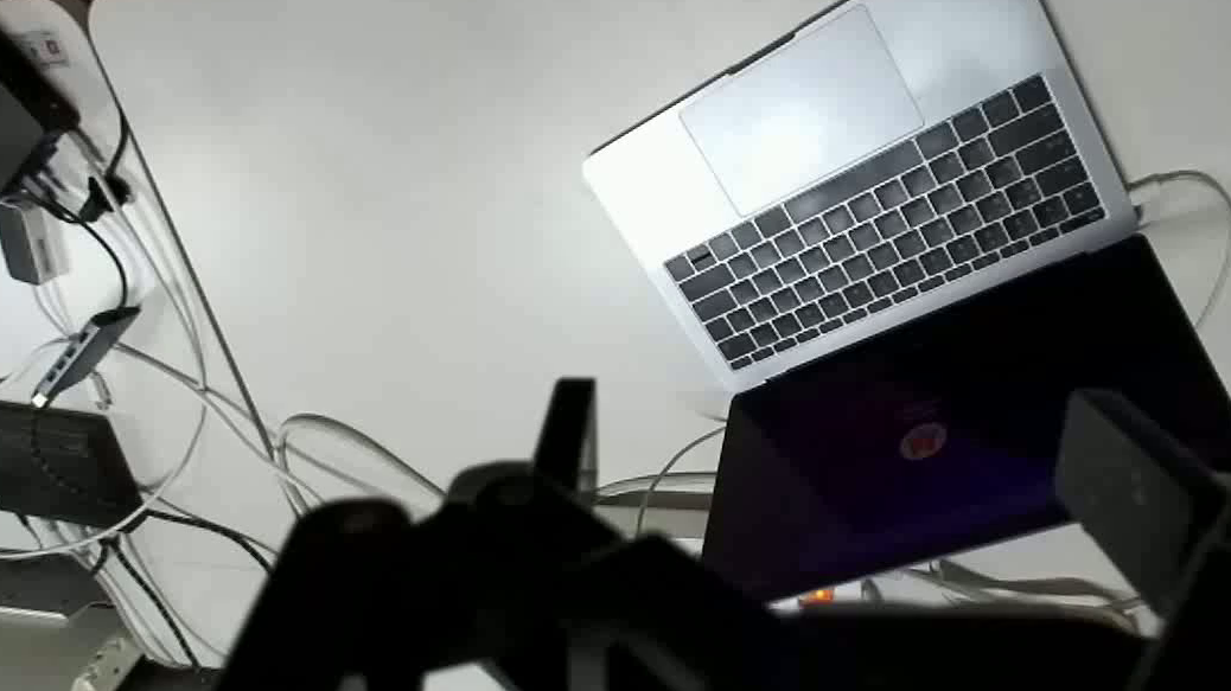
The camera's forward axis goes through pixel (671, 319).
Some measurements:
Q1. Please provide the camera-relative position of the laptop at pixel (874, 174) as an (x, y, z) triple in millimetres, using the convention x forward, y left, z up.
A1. (568, -133, 95)

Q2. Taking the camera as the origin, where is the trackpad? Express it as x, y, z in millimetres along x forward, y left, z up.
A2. (556, -93, 137)

